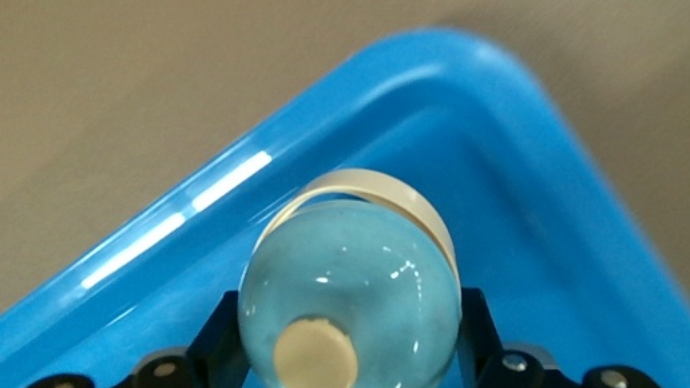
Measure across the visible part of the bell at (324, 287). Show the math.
Physical size: about 5.5 cm
Edges: (252, 256), (455, 345)
Size in pixels = sqrt((455 - 252)^2 + (345 - 256)^2) = 222 px
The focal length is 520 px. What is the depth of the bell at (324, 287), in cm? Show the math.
Depth = focal length * physical size / size in pixels = 520 * 5.5 / 222 = 12.9 cm
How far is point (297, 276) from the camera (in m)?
0.12
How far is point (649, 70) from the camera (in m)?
0.17
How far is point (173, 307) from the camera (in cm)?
19.9
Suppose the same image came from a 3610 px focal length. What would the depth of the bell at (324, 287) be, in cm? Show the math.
Depth = focal length * physical size / size in pixels = 3610 * 5.5 / 222 = 89.4 cm
